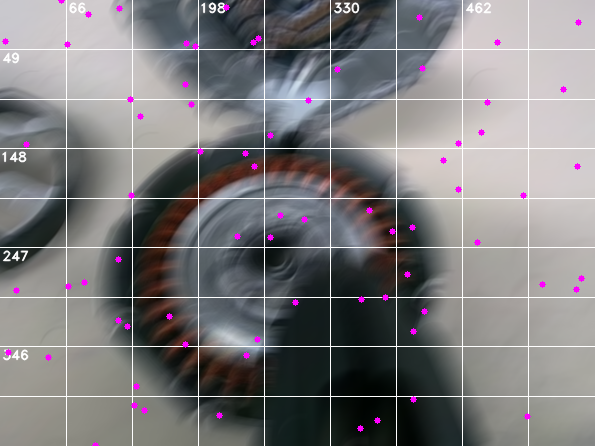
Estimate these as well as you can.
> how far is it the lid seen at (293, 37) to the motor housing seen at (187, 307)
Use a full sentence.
The segment joining the lid seen at (293, 37) and the motor housing seen at (187, 307) has a length of 8.5 cm.
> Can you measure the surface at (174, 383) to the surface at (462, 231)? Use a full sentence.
The estimated distance from the surface at (462, 231) to the surface at (174, 383) is 11.1 cm.
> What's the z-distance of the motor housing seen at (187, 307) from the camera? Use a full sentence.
The distance between the lens and the motor housing seen at (187, 307) is 10.2 cm.
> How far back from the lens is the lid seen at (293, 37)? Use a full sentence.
The estimated depth of the lid seen at (293, 37) from the camera is 11.1 cm.
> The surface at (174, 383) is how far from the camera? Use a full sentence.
Relative to the camera, the surface at (174, 383) sits at a depth of 9.1 cm.
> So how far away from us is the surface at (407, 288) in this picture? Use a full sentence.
Along the camera's viewing axis, the surface at (407, 288) is 10.8 cm out.
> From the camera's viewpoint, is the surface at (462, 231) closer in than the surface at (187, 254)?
No.
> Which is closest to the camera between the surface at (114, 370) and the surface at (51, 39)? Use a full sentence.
Of the surface at (114, 370) and the surface at (51, 39), the lower depth value goes to the surface at (114, 370).
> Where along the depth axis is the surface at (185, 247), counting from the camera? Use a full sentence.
The camera is separated from the surface at (185, 247) by 11.2 cm.
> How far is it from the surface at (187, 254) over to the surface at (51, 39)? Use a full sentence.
A straight line from the surface at (187, 254) to the surface at (51, 39) would be 18.1 cm long.
